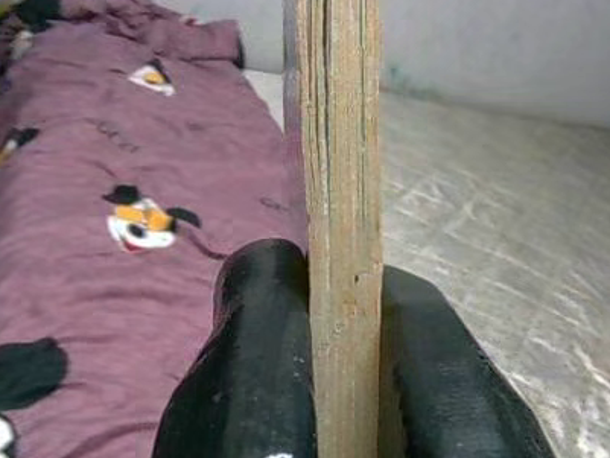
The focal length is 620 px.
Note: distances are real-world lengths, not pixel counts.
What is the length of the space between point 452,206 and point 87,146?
2.083ft

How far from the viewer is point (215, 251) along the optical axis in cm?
76.6

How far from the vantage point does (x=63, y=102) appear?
3.212 feet

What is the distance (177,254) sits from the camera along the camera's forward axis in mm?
748

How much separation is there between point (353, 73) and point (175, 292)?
62.7 centimetres

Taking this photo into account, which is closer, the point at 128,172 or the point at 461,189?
the point at 128,172

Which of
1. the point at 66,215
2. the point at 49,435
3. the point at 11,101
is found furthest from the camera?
the point at 11,101

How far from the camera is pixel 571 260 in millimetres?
1065

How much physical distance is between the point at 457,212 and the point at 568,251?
20.3 centimetres

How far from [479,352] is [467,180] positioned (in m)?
1.22

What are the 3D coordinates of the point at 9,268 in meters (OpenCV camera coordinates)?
(-0.323, 0.043, 0.659)

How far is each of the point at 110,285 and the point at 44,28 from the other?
766 millimetres

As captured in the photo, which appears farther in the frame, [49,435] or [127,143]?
[127,143]

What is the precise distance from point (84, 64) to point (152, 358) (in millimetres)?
704

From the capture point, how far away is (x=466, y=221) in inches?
42.92

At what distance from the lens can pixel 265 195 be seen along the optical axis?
92.2cm

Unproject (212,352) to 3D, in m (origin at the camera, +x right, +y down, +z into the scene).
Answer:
(-0.011, 0.014, 0.070)

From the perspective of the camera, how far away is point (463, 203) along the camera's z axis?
1.15 m

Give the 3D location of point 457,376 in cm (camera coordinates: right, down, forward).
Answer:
(1.6, 1.6, 6.5)

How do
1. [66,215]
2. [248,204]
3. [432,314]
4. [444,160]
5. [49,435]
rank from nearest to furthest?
[432,314] < [49,435] < [66,215] < [248,204] < [444,160]

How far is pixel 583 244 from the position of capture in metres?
1.14

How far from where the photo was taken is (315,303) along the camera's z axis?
75 mm

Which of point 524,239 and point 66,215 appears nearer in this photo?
point 66,215
